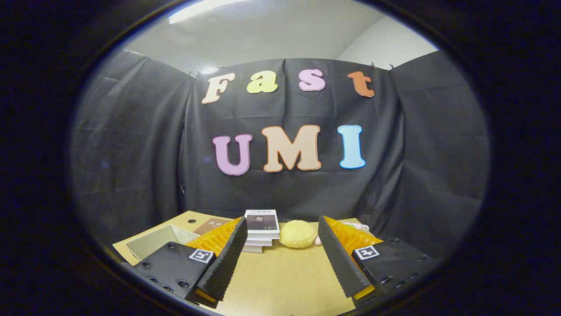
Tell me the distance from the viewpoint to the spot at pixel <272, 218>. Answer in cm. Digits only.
65.3
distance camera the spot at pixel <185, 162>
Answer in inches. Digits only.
37.5
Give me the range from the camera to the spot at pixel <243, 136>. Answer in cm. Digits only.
95.1
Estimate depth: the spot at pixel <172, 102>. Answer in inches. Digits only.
32.3
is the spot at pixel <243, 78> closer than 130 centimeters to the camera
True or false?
True.
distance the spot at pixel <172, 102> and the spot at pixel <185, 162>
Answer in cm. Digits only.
61.3
